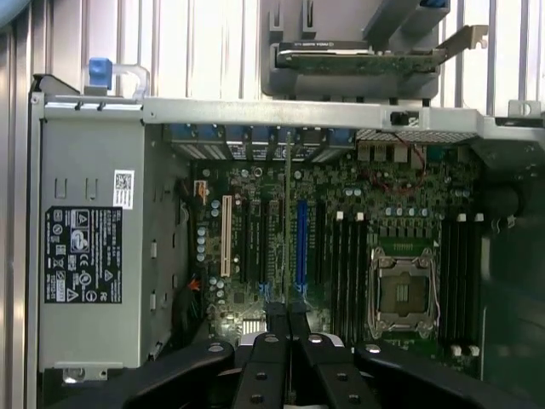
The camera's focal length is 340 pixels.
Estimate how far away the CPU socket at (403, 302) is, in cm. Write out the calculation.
True span ≈ 8.3 cm
Edges: (403, 256), (403, 331)
Span in pixels = 331 − 256 = 75 px
Distance = focal length × true span ÷ span in pixels = 340 × 8.3 ÷ 75 = 37.6 cm
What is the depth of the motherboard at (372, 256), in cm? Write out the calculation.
True span ≈ 32.0 cm
Edges: (194, 253), (477, 258)
Span in pixels = √((477 − 194)² + (258 − 253)²) = 283 px
Distance = focal length × true span ÷ span in pixels = 340 × 32.0 ÷ 283 = 38.4 cm
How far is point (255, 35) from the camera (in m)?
0.386
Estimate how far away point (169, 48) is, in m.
0.381
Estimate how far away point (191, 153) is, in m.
0.316
